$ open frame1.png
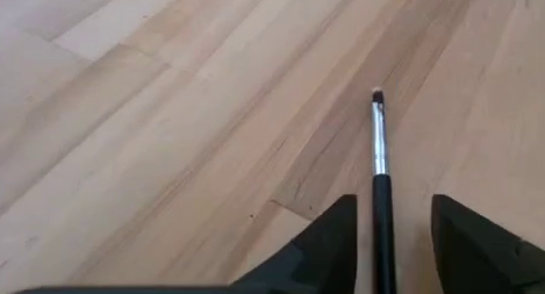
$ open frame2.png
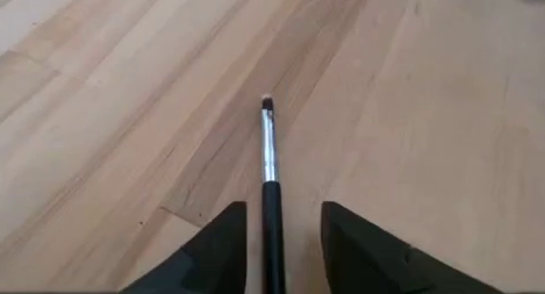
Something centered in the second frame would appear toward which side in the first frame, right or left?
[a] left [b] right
b
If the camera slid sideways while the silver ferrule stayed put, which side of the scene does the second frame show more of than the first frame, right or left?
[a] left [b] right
b
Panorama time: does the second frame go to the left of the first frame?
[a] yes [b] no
b
